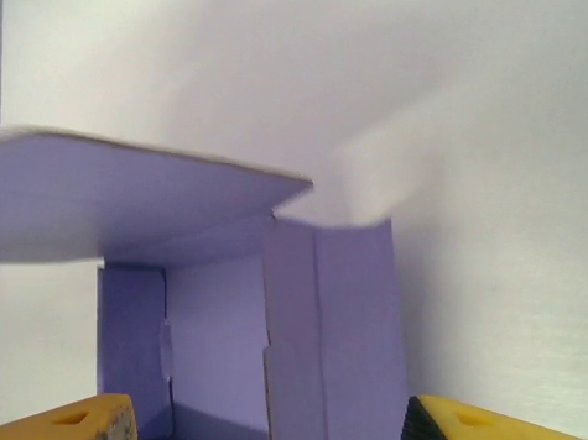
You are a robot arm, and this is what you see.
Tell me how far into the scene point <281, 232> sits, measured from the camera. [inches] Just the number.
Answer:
5.5
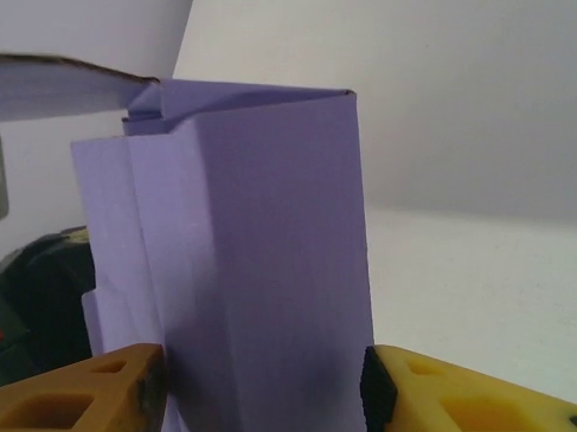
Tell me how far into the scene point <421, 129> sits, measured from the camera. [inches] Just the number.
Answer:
12.6
